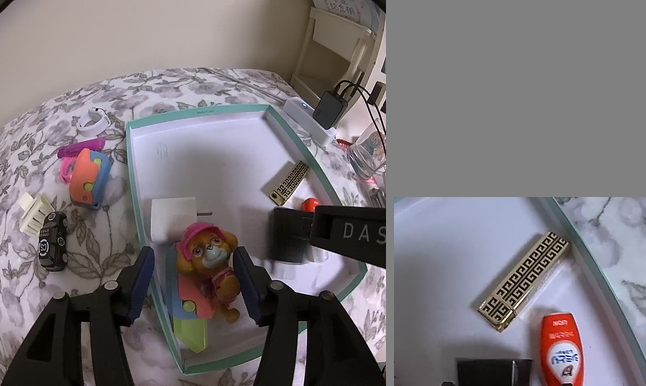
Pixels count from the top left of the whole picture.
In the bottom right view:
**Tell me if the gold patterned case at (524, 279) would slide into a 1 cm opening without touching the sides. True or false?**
false

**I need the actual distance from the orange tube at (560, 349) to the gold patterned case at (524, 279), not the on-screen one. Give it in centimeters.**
5.3

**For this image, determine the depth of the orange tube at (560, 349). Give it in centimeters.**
14.7

